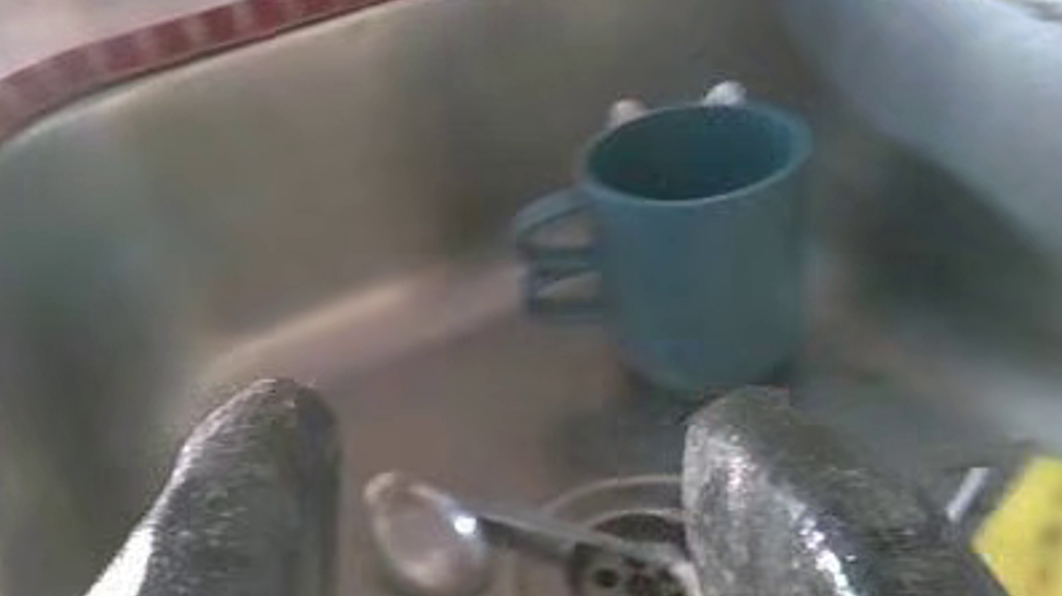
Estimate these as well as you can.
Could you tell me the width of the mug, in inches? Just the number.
4.3
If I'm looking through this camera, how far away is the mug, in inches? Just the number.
15.2
